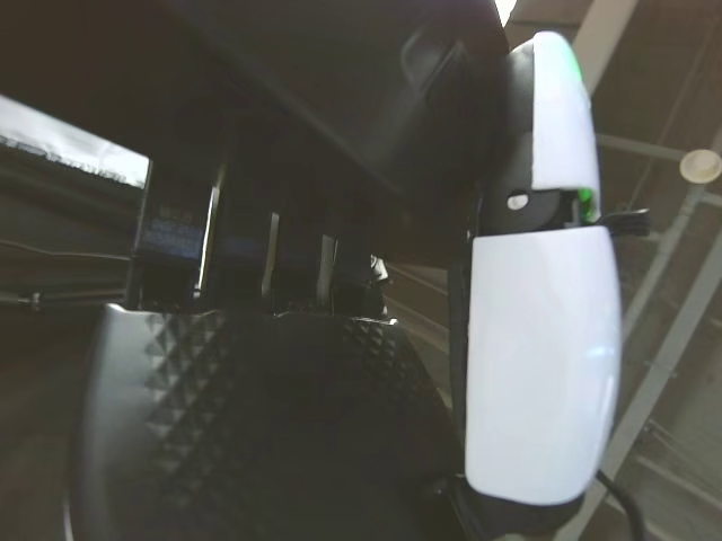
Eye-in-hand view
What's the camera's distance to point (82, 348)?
0.49 m
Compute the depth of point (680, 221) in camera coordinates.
1.97 m
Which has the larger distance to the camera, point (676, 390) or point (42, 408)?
Point (676, 390)
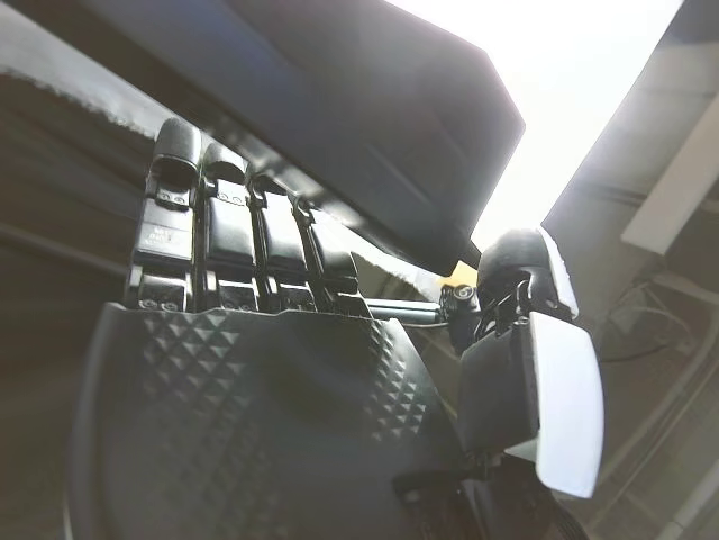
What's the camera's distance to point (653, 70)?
2.00 m
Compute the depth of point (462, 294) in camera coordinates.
0.41 m
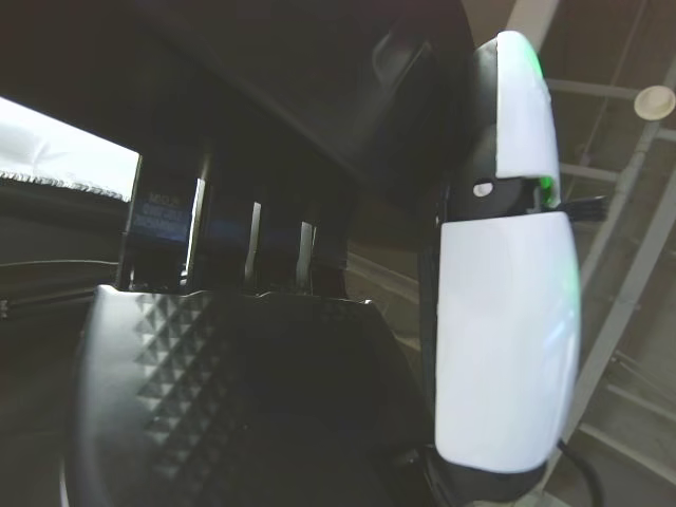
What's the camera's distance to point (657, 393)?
2.08 m
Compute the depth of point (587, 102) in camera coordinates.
2.01 m
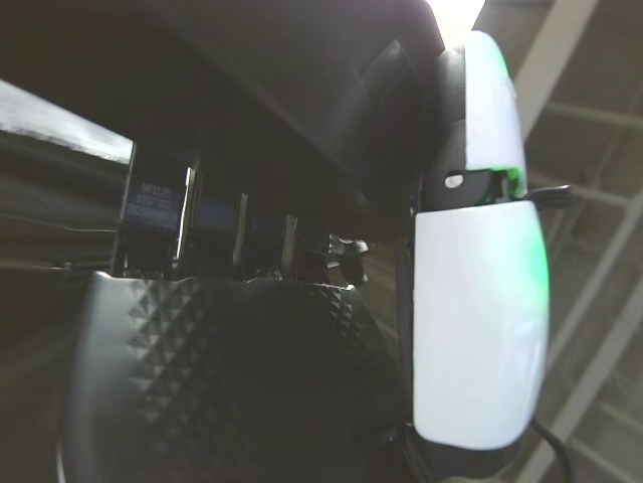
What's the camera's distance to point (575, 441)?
2.06 m
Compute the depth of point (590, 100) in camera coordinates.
1.89 m
